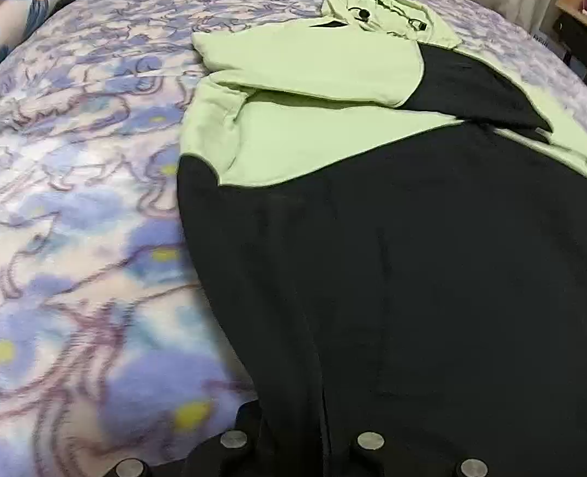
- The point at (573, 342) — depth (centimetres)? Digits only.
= 13.7
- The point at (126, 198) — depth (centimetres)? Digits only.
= 18.6
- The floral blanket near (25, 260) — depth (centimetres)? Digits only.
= 14.0
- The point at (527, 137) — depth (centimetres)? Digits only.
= 31.0
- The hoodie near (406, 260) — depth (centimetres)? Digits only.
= 16.2
